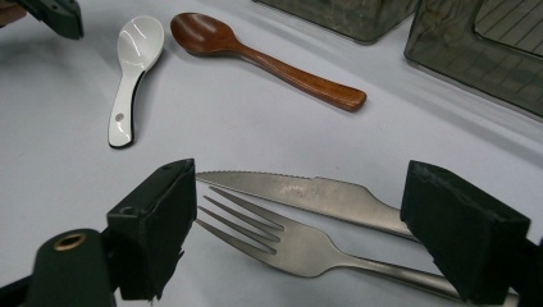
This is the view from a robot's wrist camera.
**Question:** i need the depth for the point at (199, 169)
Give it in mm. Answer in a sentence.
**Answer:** The point at (199, 169) lies at roughly 163 mm from the camera.

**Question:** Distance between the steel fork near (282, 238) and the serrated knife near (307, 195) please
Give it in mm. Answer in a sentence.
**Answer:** The serrated knife near (307, 195) lies at a distance from the steel fork near (282, 238) of about 26 mm.

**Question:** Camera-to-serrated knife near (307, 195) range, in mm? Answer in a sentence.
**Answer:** The estimated depth of the serrated knife near (307, 195) from the camera is 141 mm.

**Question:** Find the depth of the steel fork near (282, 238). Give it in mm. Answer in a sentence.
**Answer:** The z-distance from the camera to the steel fork near (282, 238) is 130 mm.

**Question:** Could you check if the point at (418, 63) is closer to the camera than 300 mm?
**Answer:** yes

